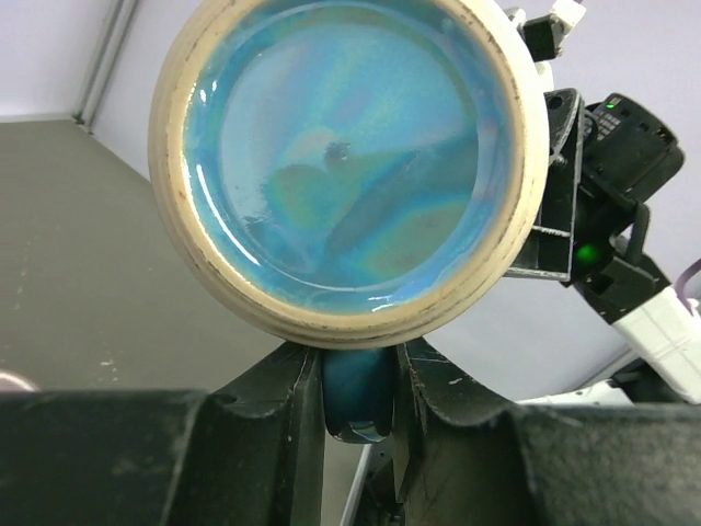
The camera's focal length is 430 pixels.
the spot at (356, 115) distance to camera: 86 mm
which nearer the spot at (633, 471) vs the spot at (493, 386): the spot at (633, 471)
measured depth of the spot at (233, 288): 88 mm
